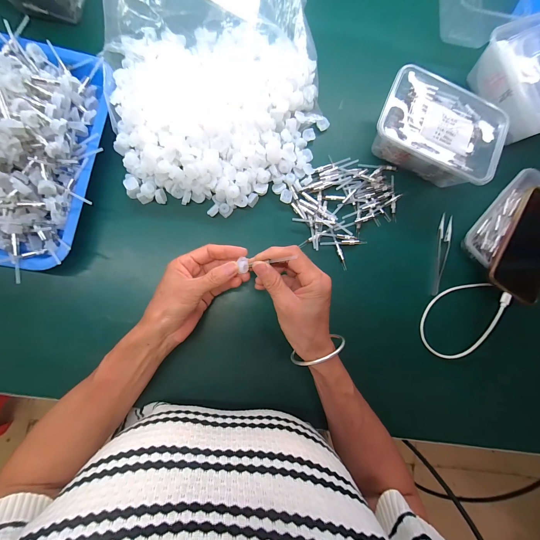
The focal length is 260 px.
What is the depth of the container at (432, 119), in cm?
37.4
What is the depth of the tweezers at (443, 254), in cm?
39.1
